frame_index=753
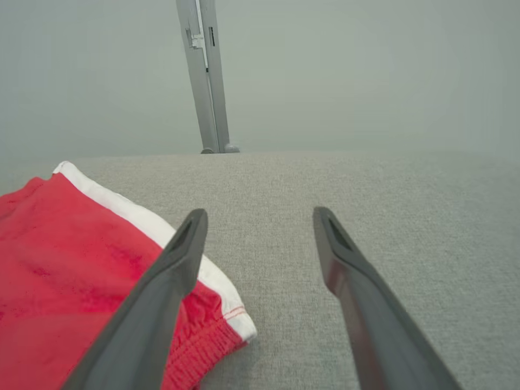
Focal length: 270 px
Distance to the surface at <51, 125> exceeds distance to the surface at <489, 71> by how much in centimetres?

10.2 cm

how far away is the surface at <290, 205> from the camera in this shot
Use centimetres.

26.2 cm

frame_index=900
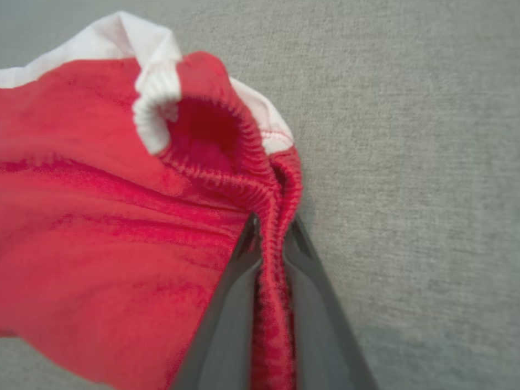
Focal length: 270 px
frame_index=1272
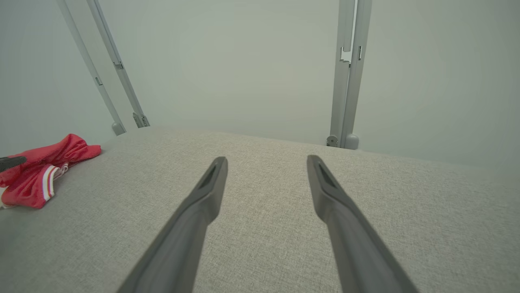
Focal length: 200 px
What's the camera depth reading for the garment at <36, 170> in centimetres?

35.2 cm

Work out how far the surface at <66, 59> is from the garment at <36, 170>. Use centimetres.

65.6 cm

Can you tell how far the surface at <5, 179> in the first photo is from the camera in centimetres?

33.2 cm

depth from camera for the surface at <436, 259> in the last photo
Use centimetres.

18.2 cm

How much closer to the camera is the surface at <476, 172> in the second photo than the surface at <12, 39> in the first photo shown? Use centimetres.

45.5 cm

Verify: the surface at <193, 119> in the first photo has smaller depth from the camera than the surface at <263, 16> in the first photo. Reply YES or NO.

NO

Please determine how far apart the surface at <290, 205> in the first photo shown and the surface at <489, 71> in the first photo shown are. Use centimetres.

60.1 cm

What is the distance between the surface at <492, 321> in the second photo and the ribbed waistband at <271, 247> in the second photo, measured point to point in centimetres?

6.5 cm

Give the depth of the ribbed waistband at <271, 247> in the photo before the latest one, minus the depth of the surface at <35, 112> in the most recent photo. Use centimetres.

-61.7 cm

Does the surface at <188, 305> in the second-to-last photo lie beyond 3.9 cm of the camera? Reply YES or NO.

YES

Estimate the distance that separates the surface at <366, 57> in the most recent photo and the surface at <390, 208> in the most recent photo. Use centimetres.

43.3 cm

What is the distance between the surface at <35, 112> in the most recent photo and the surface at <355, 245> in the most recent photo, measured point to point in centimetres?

107.3 cm

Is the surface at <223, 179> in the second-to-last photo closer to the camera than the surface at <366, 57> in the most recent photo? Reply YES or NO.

YES

